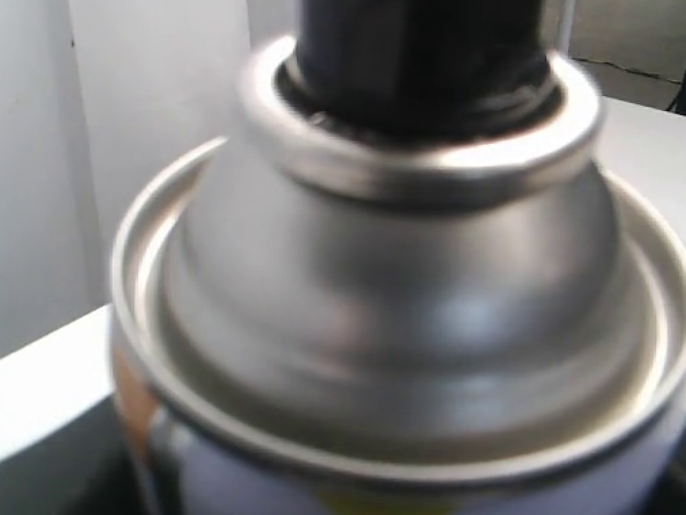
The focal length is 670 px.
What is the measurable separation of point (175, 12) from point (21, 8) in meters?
0.11

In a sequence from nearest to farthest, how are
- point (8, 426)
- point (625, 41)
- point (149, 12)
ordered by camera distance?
point (8, 426)
point (149, 12)
point (625, 41)

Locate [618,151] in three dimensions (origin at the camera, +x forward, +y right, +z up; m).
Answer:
(0.528, 0.222, 0.086)

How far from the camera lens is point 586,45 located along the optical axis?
2805 mm

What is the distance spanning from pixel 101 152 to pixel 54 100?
2.15 inches

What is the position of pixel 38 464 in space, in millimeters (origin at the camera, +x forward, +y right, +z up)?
(77, -33, -23)

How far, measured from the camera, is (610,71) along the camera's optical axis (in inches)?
103.54

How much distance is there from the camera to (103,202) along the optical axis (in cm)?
58.1

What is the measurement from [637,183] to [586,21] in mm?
2905

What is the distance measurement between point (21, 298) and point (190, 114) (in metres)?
0.20

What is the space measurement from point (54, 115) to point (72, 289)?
154mm

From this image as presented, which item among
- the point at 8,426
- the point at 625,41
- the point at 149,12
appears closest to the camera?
the point at 8,426

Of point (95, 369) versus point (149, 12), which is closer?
point (95, 369)

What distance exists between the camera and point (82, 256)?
590 mm

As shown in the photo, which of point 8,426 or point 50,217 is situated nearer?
point 8,426

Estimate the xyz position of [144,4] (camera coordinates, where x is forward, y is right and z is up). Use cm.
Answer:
(50.9, -15.0, 19.2)

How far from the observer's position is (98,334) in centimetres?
36.9

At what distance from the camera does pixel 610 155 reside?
0.53 m

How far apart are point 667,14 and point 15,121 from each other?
318.0cm

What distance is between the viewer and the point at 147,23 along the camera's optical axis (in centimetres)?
51.6

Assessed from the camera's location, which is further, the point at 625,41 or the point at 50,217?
the point at 625,41

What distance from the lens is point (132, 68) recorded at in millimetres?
530

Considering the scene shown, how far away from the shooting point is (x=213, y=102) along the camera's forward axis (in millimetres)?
575
